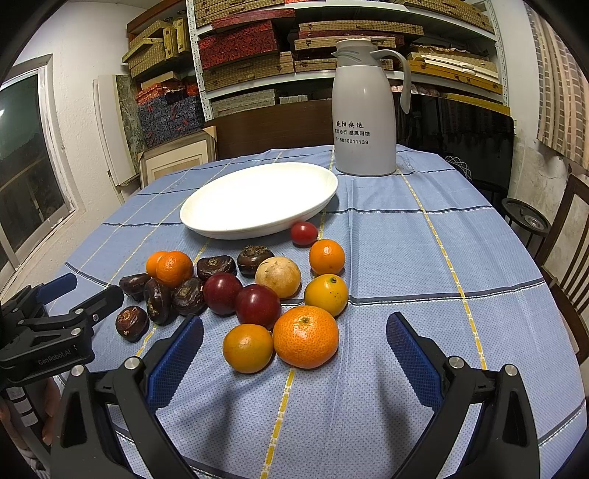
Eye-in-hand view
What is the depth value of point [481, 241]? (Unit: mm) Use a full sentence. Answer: From the viewpoint of this photo, point [481, 241] is 225 mm away.
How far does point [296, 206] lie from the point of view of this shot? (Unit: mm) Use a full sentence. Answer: The distance between the lens and point [296, 206] is 347 mm.
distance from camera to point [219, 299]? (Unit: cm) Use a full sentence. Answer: Point [219, 299] lies at roughly 19.0 cm from the camera.
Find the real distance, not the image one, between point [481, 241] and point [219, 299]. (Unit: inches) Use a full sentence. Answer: Point [219, 299] lies at a distance from point [481, 241] of about 12.5 in.
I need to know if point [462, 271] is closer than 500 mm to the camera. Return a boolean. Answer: True
